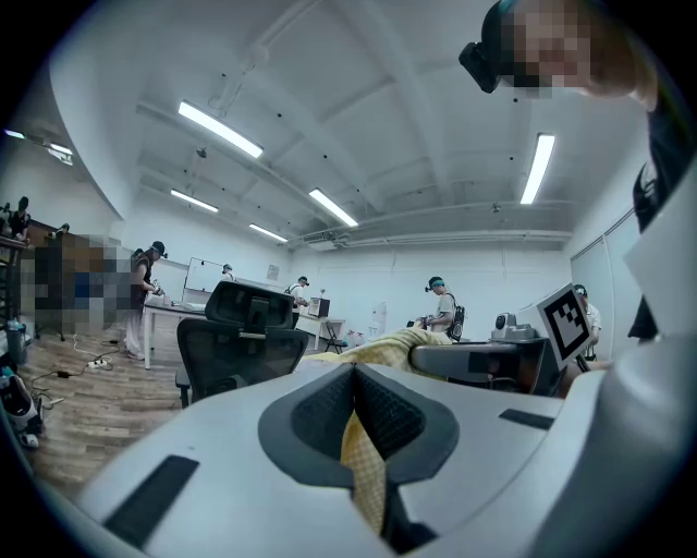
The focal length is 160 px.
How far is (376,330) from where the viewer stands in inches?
159.80

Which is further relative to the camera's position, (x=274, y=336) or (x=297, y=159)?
(x=297, y=159)

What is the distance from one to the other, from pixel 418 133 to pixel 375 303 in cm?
383.6

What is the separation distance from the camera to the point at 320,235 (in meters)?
4.927

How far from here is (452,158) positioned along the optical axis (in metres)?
2.310

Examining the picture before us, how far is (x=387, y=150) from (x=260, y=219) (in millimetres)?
4140

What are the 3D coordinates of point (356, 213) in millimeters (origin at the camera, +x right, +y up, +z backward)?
(193, 1953, -4601)

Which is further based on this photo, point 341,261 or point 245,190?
point 341,261

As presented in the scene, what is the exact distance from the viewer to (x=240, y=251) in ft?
16.654

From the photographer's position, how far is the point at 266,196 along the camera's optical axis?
3951 millimetres

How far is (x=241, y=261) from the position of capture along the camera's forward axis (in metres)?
5.127

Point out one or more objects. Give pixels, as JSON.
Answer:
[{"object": "yellow cloth", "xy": [365, 463]}]

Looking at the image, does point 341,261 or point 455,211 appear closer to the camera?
point 455,211

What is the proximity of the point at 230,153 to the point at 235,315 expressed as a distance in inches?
153.24

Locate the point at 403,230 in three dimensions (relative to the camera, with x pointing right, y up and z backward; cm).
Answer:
(144.7, 133.8, -423.8)

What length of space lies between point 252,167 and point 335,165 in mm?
1843

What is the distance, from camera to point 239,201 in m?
4.053

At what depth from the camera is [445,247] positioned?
3.644m
